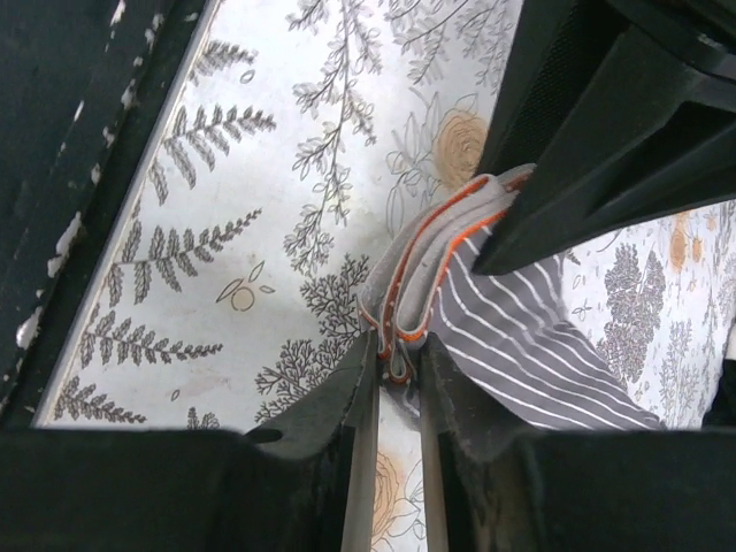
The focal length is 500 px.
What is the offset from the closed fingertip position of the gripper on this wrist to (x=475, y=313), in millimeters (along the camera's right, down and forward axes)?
(29, -7, 27)

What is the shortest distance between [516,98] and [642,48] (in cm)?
4.1

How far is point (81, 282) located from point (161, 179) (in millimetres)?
34

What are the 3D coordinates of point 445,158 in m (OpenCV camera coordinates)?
(0.033, -0.049, 0.206)

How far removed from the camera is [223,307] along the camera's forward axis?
0.15 metres

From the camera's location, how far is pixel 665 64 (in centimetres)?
9.3

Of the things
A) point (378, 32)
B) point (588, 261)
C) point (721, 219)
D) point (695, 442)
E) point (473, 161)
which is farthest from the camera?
point (721, 219)

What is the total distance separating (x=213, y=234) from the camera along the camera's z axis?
15.0 cm

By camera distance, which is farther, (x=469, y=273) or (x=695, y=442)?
(x=469, y=273)

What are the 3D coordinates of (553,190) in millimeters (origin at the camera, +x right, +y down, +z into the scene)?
(48, -22, 125)

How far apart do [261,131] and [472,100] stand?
102 mm

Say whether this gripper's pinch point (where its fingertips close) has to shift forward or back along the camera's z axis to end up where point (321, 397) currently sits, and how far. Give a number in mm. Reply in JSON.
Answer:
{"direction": "back", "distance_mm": 53}

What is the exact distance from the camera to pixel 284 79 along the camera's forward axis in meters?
0.16

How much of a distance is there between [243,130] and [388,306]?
0.228ft

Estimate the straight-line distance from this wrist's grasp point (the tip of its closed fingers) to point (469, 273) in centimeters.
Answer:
3.3

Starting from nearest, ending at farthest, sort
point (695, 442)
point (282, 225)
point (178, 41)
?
point (695, 442) < point (178, 41) < point (282, 225)

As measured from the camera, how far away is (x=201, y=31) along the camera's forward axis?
14.6 centimetres

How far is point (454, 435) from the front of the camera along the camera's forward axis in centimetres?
7.3

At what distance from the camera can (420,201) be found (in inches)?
7.84

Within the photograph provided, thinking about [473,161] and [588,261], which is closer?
[473,161]

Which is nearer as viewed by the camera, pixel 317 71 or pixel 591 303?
pixel 317 71

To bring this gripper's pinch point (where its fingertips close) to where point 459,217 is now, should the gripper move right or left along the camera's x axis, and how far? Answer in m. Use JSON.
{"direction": "right", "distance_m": 0.018}

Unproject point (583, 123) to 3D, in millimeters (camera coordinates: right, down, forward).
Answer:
(51, -36, 113)

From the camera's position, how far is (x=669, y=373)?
35.9 centimetres

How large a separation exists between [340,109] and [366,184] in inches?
1.07

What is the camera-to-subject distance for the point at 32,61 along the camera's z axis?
12.2 cm

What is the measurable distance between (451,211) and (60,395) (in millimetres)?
116
